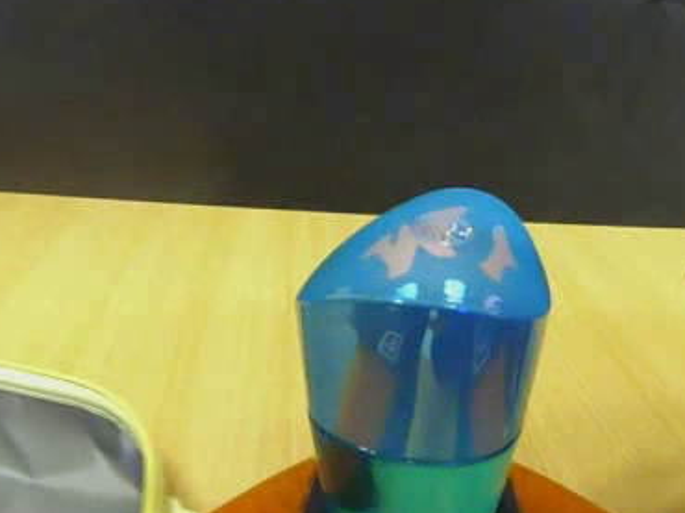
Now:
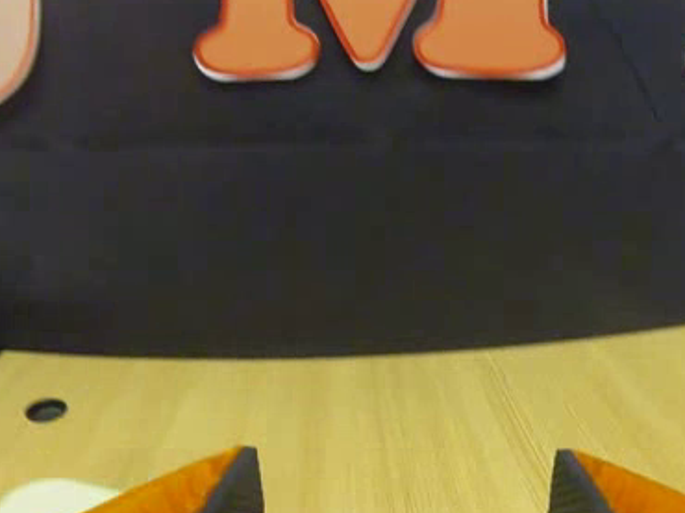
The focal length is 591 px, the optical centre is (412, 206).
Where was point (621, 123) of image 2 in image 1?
out of view
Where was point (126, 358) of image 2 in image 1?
[5, 195]
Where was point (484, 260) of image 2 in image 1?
[433, 98]
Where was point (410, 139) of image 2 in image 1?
out of view
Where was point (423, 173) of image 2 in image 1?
out of view
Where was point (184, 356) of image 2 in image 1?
[67, 192]
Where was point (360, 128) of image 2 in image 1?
out of view
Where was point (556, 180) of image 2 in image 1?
[528, 15]
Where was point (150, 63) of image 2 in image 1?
out of view
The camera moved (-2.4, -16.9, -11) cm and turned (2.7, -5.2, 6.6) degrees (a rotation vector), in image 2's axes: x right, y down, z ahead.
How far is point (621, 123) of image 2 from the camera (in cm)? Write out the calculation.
Match in image 1: out of view, so can't triangulate
Estimated depth ≈ 63.5 cm
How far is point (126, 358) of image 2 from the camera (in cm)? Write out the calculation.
Match in image 1: (5, 195)
Lens distortion: too large to triangulate
Estimated depth ≈ 71.0 cm
